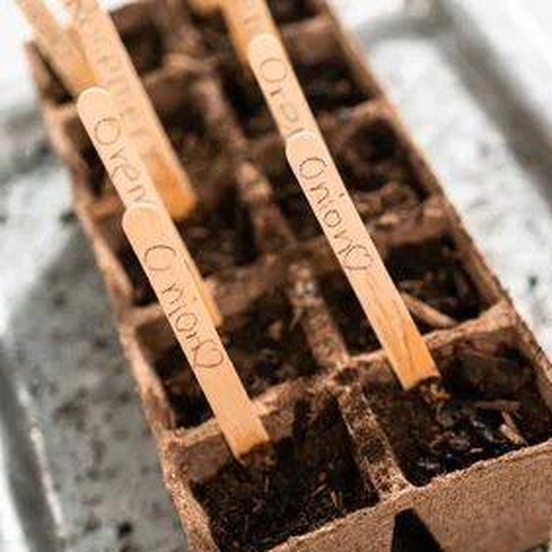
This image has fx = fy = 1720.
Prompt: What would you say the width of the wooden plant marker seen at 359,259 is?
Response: 0.4 in.

